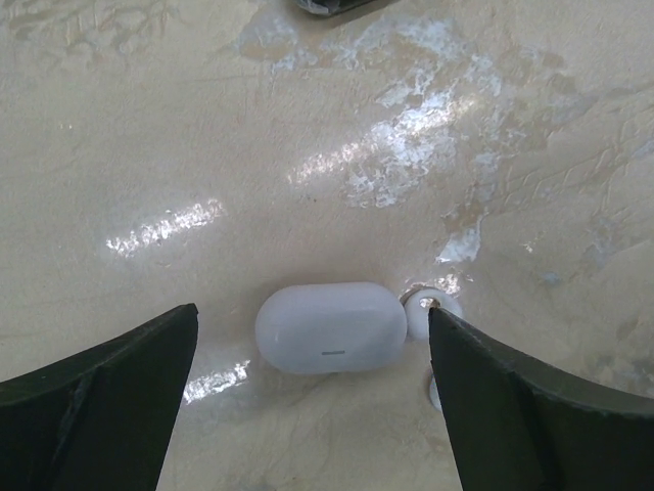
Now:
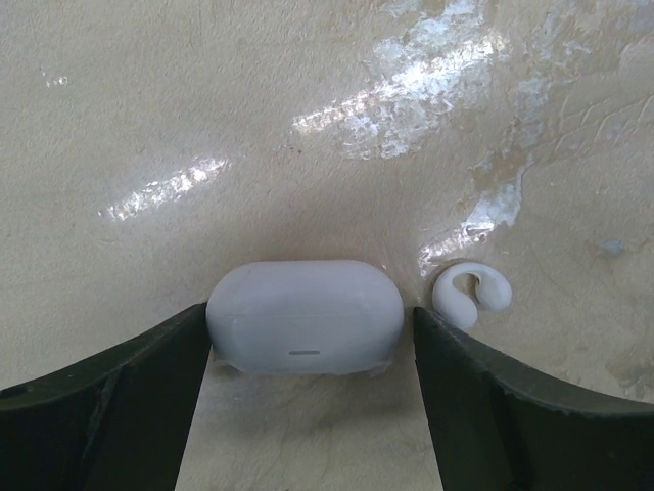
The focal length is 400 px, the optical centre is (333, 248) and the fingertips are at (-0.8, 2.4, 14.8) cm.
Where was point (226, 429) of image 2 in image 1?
[245, 423]
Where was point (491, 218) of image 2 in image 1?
[458, 254]
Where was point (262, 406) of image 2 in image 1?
[276, 403]
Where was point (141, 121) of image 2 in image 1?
[196, 174]
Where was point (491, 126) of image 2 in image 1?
[456, 185]
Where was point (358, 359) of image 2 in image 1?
[371, 359]
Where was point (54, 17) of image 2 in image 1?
[139, 99]
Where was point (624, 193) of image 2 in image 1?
[556, 237]
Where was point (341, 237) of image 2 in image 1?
[344, 266]
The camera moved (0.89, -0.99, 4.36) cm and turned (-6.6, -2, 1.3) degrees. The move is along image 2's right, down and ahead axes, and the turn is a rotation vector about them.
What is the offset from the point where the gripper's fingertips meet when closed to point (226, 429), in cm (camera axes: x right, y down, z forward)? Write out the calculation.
Match in image 1: (245, 423)
Lens distortion: small
Without the rotation = (245, 423) rotated by (6.6, 2, -1.3) degrees = (266, 371)
Parallax in y = 371 − 429 = -58 px
Pixels from centre = 371 − 248 = 123 px
Depth = (focal length × move down − pixels from centre × move ahead) / parallax = (400 × (-0.99) − 123 × 4.36) / (-58) = (-396 − 536.28) / (-58) = -932.28 / (-58) = 16.1 cm
Right of the camera = (x − centre x) × depth / focal length = (226 − 333) × 16.1 / 400 = -4.3 cm
Down from the camera = (y − centre y) × depth / focal length = (429 − 248) × 16.1 / 400 = 7.3 cm
Offset = (right, down, depth) − fingertips = (-4.3, 7.3, 16.1) − (-0.8, 2.4, 14.8) = (-3.5, 4.9, 1.3) cm
Would the fingertips close on that exact spot? no
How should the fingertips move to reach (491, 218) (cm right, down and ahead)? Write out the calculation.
Match in image 1: (458, 254)
Lens distortion: small
Without the rotation = (458, 254) rotated by (6.6, 2, -1.3) degrees = (474, 205)
Parallax in x = 474 − 491 = -17 px
Pixels from centre = 474 − 333 = 141 px
Depth = (focal length × move right − pixels from centre × move ahead) / parallax = (400 × 0.89 − 141 × 4.36) / (-17) = (356 − 614.76) / (-17) = -258.76 / (-17) = 15.2 cm
Right of the camera = (x − centre x) × depth / focal length = (491 − 333) × 15.2 / 400 = 6.0 cm
Down from the camera = (y − centre y) × depth / focal length = (218 − 248) × 15.2 / 400 = -1.1 cm
Offset = (right, down, depth) − fingertips = (6.0, -1.1, 15.2) − (-0.8, 2.4, 14.8) = (6.8, -3.5, 0.4) cm
Would the fingertips close on that exact spot? no
